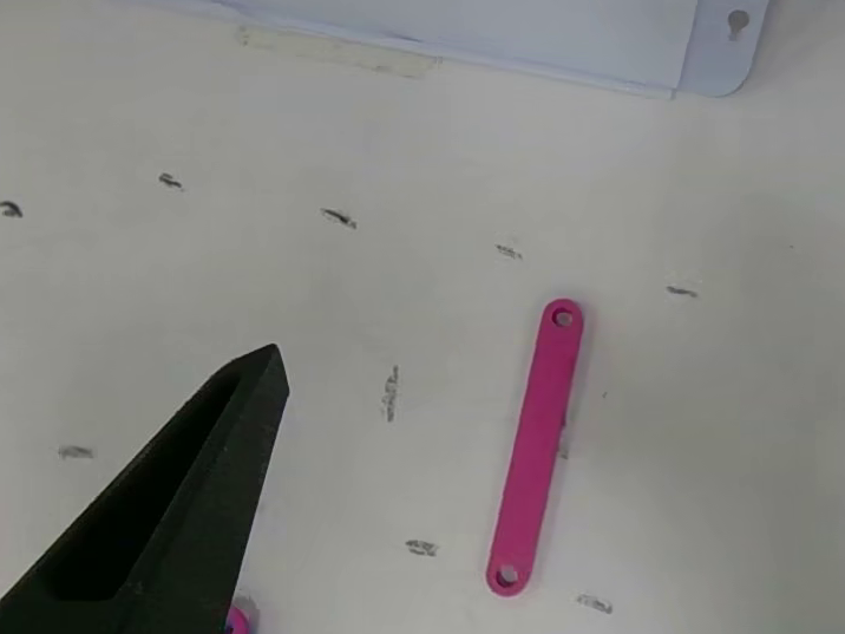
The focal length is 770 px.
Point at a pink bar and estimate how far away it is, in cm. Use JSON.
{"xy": [557, 342], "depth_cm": 33.0}
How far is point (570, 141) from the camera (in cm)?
35.2
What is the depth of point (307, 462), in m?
0.34
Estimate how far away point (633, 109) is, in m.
0.35
